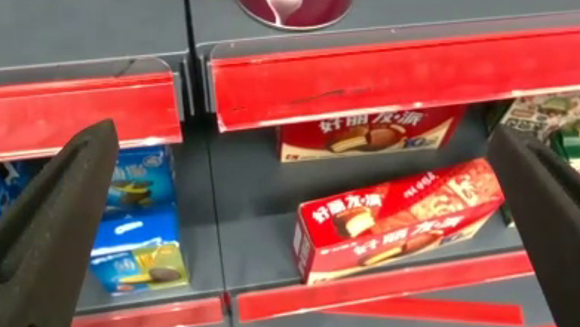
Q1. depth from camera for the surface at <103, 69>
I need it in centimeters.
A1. 23.9 cm from the camera.

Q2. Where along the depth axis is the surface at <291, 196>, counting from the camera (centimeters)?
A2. Its depth is about 63.9 cm.

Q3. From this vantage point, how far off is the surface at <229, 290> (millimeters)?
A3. 572 mm.

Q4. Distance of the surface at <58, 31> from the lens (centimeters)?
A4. I'd say 24.5 cm.

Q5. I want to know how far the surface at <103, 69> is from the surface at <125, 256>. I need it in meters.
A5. That's roughly 0.283 m.

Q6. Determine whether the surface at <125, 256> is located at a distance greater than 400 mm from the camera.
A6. Yes.

